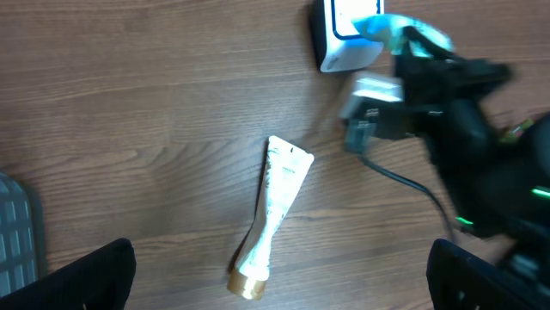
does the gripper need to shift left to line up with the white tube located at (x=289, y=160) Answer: nope
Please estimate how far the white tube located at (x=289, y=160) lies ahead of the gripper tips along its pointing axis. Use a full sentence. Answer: Along the gripper's pointing direction, the white tube located at (x=289, y=160) lies ahead of the fingertips by 28.0 cm.
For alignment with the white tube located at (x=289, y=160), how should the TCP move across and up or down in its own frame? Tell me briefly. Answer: It's 1.8 cm right and 10.7 cm down.
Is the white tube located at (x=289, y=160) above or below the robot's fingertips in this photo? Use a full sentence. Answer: In the photo, the white tube located at (x=289, y=160) is above the robot's fingertips.
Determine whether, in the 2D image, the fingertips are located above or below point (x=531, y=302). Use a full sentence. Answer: In the 2D image, the fingertips are above point (x=531, y=302).
